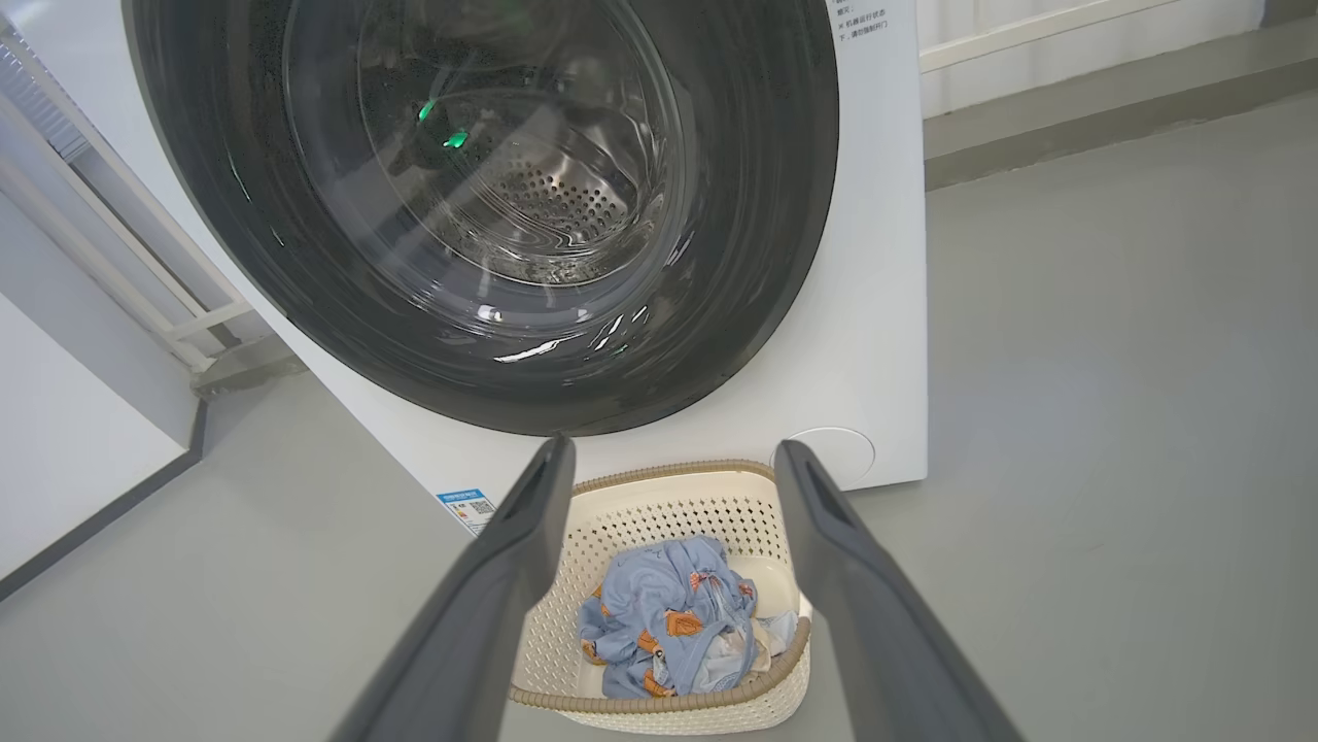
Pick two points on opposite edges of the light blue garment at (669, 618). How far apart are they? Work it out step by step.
True size ≈ 16.5 cm
Edge pixels: (590, 641), (755, 594)
Size in the image = √((755 - 590)² + (641 - 594)²) = 172 px
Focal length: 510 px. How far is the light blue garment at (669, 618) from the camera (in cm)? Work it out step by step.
Depth = focal length × true size / size in the image = 510 × 16.5 / 172 = 48.9 cm
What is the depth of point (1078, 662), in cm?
37.7
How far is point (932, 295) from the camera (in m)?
0.77
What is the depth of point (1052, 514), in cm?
47.0
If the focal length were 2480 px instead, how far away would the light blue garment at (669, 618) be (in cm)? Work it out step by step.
Depth = focal length × true size / size in the image = 2480 × 16.5 / 172 = 237.9 cm
